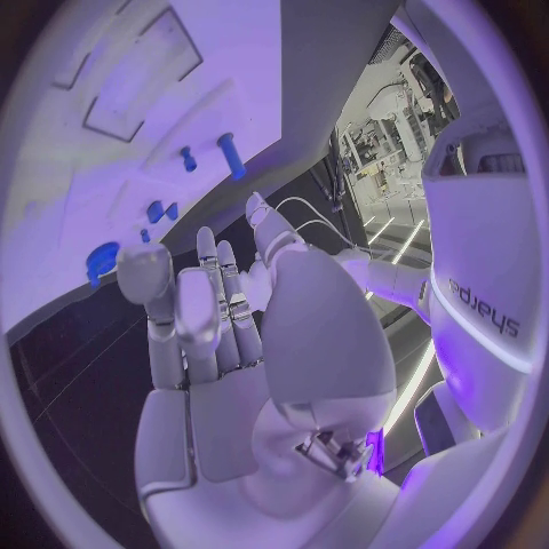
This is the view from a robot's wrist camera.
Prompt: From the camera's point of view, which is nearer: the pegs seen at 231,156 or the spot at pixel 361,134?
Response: pegs seen at 231,156

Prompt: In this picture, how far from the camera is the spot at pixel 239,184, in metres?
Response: 0.339

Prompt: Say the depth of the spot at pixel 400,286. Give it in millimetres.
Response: 321

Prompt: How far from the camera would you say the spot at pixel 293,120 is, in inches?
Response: 8.0

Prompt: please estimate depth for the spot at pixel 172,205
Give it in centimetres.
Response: 20.0

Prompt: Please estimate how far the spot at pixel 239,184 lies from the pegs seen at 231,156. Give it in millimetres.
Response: 202

